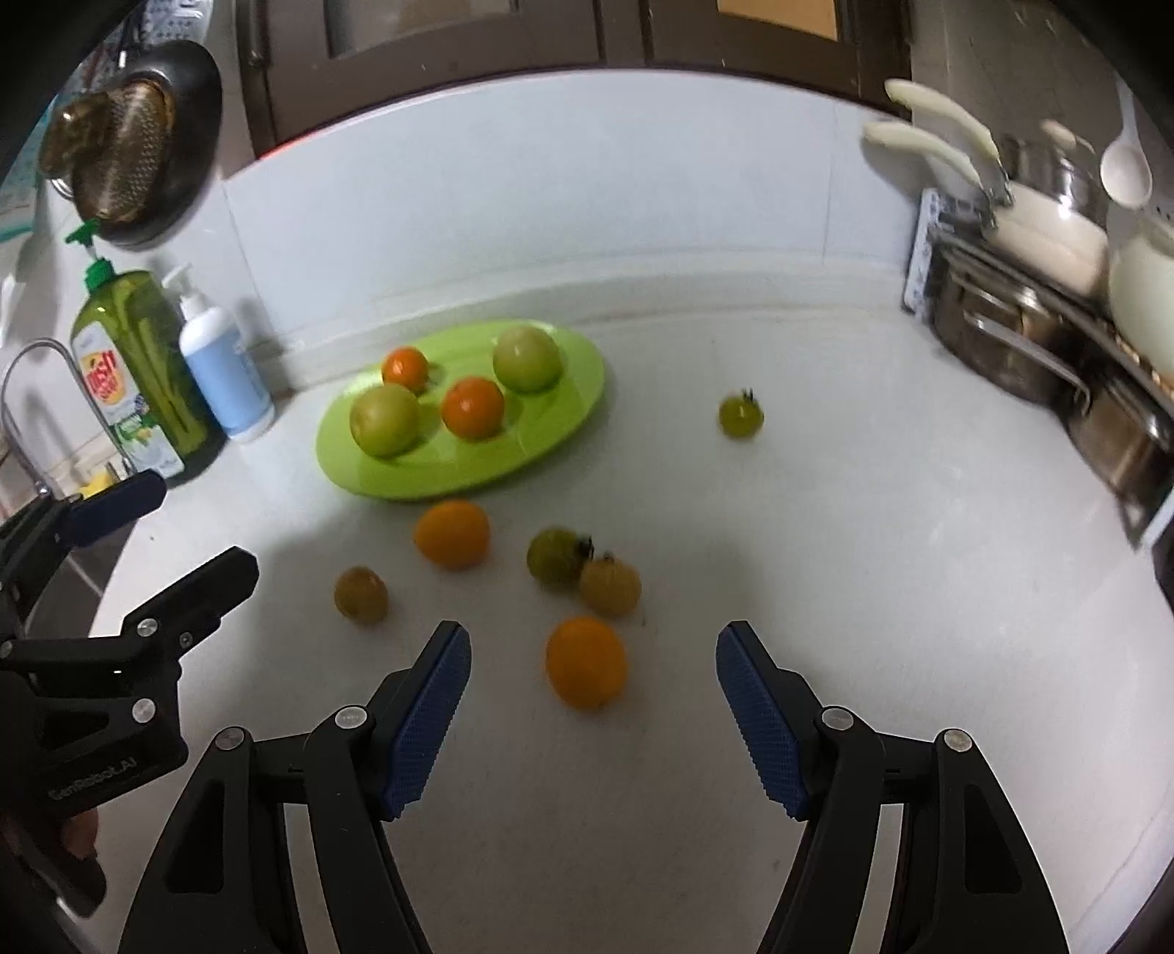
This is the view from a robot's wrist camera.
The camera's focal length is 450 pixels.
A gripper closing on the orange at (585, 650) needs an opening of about 30 millimetres.
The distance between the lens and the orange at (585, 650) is 161 millimetres.
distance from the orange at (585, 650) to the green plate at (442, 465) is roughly 160 millimetres
